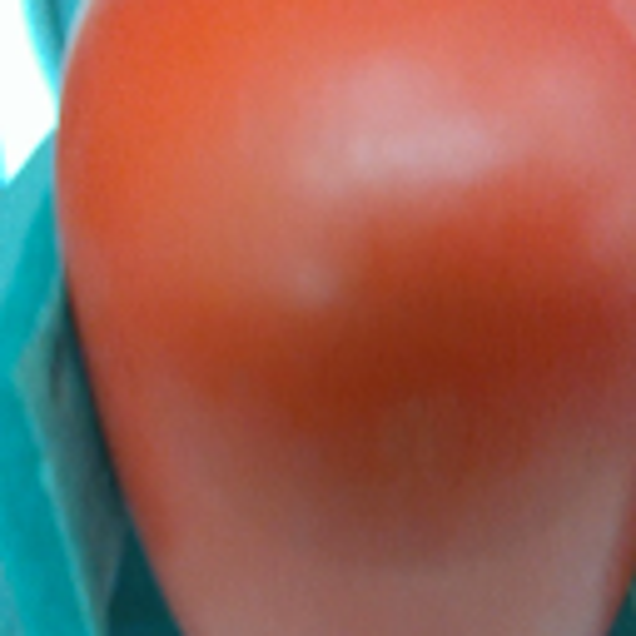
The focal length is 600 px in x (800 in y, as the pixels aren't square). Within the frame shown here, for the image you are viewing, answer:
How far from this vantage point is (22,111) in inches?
8.49

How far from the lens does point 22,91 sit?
0.214 meters
